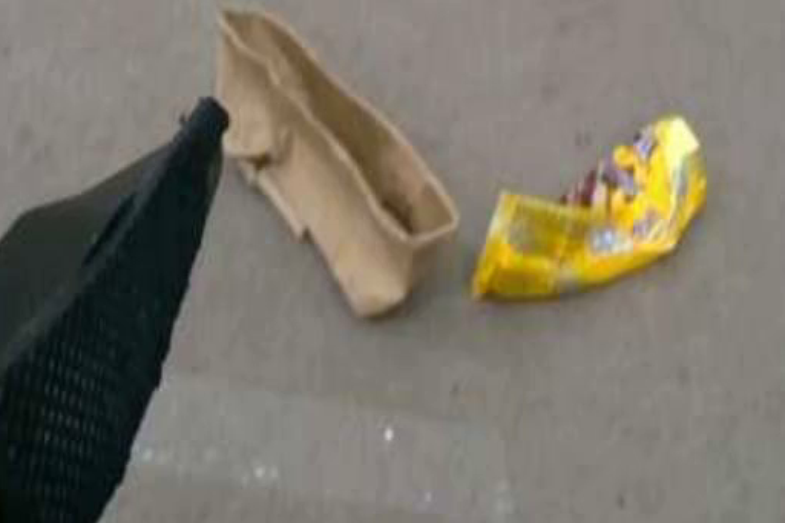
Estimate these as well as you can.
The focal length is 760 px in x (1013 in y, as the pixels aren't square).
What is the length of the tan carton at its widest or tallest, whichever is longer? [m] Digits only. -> 0.204
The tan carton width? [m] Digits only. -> 0.093
